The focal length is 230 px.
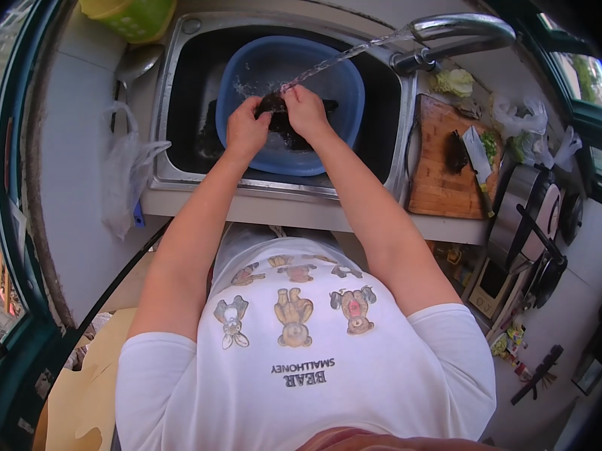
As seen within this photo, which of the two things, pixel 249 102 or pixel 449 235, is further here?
pixel 449 235

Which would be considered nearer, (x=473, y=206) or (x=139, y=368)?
(x=139, y=368)

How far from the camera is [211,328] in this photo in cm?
20.5

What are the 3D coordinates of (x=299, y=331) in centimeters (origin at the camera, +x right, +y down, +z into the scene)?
(-0.1, 10.4, 21.2)

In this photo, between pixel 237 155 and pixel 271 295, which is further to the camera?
pixel 237 155

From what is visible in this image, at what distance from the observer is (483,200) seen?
1.674 ft

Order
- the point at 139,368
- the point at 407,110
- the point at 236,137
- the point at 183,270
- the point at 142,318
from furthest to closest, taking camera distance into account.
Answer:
1. the point at 407,110
2. the point at 236,137
3. the point at 183,270
4. the point at 142,318
5. the point at 139,368

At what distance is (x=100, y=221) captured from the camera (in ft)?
1.157

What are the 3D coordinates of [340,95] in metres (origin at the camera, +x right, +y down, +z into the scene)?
(0.104, -0.326, 0.509)

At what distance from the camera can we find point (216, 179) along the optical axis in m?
0.311

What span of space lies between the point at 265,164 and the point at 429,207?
0.407 meters

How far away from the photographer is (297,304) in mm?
235

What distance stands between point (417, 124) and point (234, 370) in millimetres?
538

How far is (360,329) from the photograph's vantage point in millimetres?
214

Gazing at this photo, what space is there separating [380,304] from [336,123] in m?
0.470

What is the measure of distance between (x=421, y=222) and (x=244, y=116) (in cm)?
47.4

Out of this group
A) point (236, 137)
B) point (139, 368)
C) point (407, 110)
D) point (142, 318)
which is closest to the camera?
point (139, 368)

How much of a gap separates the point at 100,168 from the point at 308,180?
18.10 inches

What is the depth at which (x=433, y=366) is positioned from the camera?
158 mm

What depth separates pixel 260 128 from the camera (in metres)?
0.339

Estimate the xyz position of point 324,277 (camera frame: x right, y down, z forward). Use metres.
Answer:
(0.028, 0.060, 0.264)

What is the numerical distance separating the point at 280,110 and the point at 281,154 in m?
0.190

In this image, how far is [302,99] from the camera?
33.7cm
